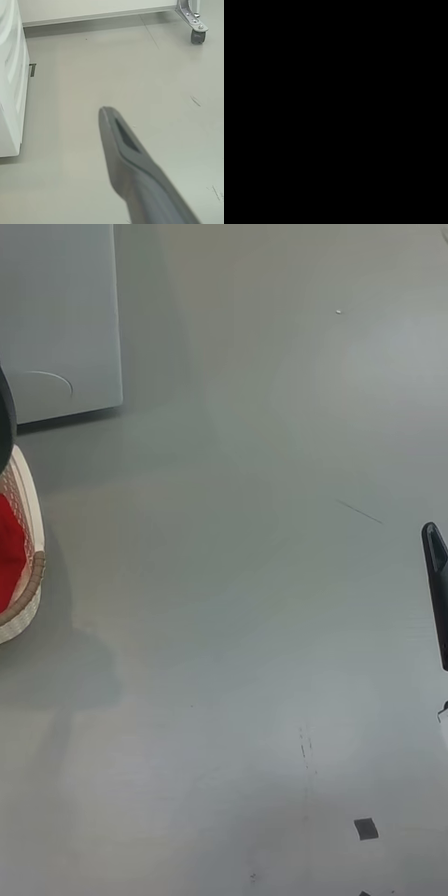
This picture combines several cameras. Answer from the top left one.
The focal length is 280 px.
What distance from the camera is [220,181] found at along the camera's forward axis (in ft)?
1.740

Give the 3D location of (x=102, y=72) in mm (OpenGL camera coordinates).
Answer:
(-30, 114, -818)

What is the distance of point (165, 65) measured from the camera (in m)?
0.790

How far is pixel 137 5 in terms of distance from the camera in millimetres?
963

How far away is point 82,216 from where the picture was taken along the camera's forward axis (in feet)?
1.696

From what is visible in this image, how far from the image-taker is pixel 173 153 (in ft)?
1.882

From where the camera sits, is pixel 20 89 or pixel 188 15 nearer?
pixel 20 89

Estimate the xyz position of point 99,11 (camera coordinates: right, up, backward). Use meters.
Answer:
(-0.046, 0.341, -0.954)

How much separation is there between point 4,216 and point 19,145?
0.163 m

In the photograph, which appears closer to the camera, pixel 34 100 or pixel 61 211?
pixel 61 211

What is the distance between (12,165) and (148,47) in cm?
53.1

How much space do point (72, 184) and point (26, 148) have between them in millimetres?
151

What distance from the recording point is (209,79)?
72.9cm

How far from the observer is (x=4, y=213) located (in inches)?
20.33

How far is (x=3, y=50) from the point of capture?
0.539m

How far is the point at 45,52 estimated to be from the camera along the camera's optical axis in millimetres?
943

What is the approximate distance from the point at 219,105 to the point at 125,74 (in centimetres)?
23.8

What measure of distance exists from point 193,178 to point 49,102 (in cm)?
40.3

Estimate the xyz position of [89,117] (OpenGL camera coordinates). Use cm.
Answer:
(-5.9, -1.2, -69.6)

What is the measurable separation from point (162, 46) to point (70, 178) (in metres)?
0.493
